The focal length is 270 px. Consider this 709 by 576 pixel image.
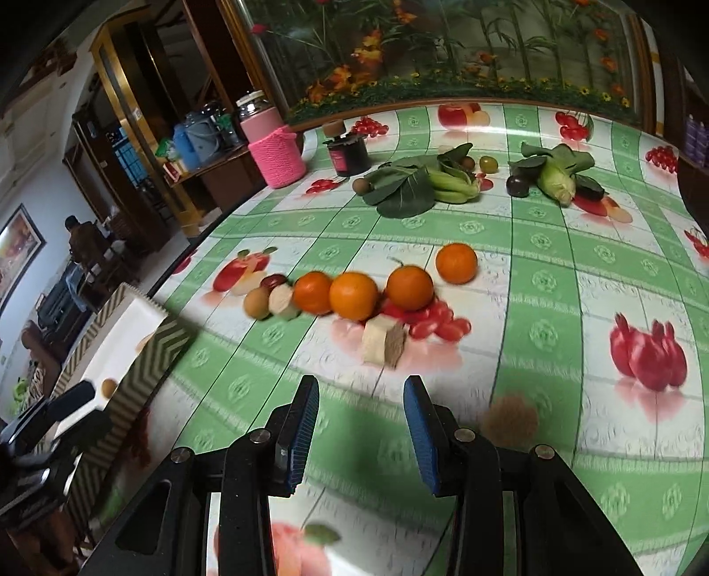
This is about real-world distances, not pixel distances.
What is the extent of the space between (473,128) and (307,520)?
1.758ft

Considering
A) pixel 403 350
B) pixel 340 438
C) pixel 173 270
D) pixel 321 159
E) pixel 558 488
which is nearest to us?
pixel 558 488

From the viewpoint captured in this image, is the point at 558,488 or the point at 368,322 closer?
the point at 558,488

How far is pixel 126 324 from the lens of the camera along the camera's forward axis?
0.965 ft

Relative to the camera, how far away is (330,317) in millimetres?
209

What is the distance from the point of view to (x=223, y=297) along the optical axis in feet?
0.893

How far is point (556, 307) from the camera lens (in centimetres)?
15.6

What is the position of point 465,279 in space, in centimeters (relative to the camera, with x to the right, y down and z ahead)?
(7.8, -2.5, 18.5)

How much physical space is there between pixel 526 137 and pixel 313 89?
1165 millimetres

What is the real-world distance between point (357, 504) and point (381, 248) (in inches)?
8.08

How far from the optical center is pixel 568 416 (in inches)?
4.42

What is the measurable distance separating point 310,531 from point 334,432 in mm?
62

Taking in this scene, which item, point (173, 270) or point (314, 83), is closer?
point (173, 270)

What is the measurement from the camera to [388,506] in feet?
0.378

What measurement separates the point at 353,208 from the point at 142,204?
3849mm

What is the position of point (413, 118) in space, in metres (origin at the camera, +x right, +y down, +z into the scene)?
(0.102, -0.356, 0.395)

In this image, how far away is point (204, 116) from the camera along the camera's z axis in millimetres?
1075

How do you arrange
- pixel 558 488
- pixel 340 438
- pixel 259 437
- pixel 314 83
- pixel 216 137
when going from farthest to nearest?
pixel 216 137
pixel 314 83
pixel 340 438
pixel 259 437
pixel 558 488

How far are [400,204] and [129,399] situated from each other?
33.4 cm

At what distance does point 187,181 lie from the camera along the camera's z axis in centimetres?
157.4

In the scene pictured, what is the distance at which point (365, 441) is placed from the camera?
14.3 cm

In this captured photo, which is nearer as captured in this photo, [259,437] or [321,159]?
[259,437]

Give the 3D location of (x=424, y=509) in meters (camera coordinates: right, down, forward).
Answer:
(0.034, 0.097, 0.109)
